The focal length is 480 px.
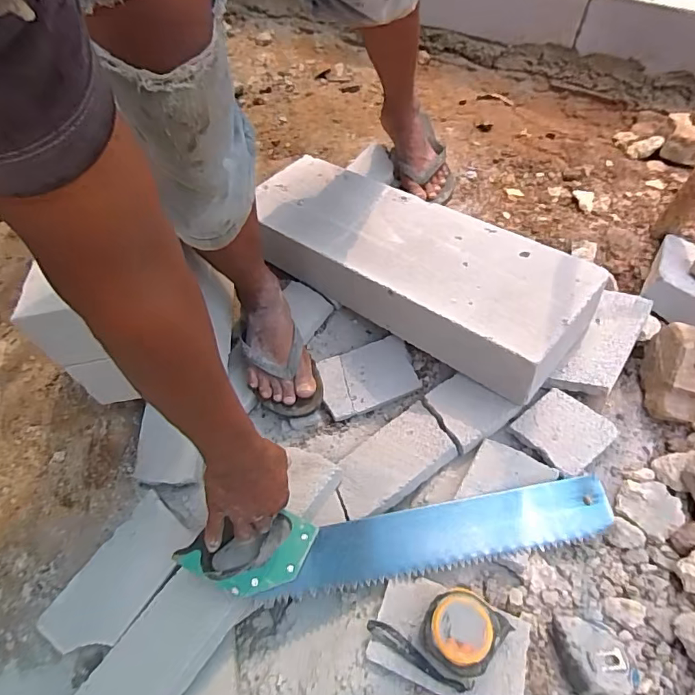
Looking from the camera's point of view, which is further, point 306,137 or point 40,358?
point 306,137

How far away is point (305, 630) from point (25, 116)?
61.2 centimetres

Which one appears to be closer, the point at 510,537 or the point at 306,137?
the point at 510,537

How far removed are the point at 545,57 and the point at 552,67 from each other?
3.2 cm

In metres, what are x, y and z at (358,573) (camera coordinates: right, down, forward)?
(0.014, 0.272, 0.574)

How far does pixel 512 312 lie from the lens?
2.075 ft

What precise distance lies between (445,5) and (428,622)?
1562 millimetres

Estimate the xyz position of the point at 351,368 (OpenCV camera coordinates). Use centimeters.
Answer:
(0.6, 3.4, 77.3)

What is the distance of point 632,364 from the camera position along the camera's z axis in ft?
2.431

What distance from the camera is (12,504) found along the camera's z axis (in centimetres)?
71.8

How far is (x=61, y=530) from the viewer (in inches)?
27.21

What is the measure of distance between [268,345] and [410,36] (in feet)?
1.864

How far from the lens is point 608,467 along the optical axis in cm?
65.6

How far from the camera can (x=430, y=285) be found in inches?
26.89

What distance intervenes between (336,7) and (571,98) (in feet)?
3.041

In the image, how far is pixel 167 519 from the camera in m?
0.676

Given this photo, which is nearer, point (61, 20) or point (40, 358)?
point (61, 20)

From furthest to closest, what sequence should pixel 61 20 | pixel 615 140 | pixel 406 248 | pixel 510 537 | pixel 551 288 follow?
pixel 615 140 → pixel 406 248 → pixel 551 288 → pixel 510 537 → pixel 61 20

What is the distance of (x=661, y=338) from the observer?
27.22 inches

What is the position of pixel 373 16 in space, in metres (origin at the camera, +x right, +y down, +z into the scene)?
(0.036, -0.448, 0.645)

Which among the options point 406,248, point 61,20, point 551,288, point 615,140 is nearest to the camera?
point 61,20

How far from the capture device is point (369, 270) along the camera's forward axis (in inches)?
28.28

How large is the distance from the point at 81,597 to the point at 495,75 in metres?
1.535
